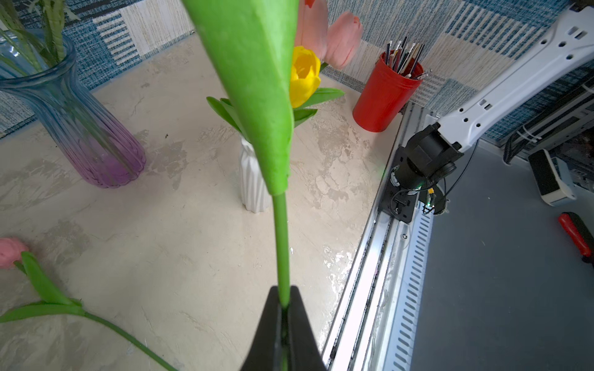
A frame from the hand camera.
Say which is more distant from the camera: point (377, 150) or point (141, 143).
Point (377, 150).
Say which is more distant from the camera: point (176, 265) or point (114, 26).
Point (114, 26).
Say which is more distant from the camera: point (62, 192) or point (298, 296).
Point (62, 192).
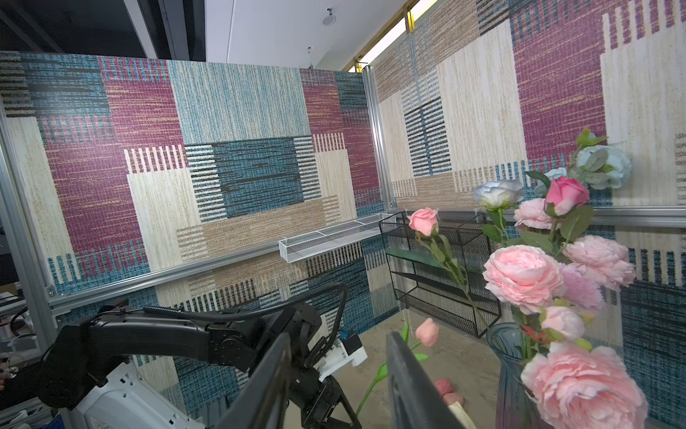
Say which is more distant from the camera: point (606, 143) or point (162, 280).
Point (162, 280).
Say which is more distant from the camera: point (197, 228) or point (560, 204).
Point (197, 228).
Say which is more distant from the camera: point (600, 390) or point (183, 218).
Point (183, 218).
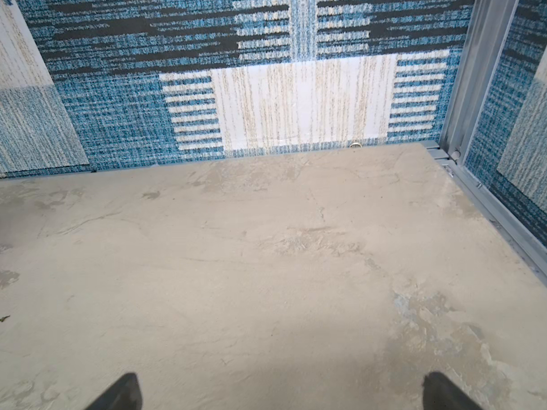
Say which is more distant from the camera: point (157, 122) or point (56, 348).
Point (157, 122).
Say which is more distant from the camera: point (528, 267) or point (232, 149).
Point (232, 149).
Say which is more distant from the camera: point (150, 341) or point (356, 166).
Point (356, 166).
